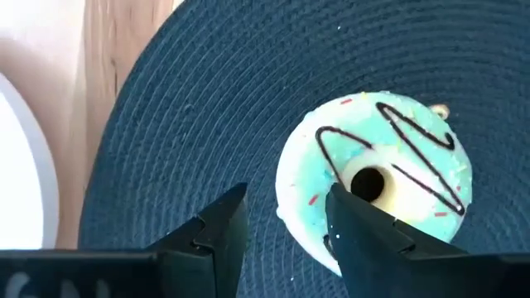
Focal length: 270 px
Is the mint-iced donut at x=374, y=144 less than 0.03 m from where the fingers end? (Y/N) N
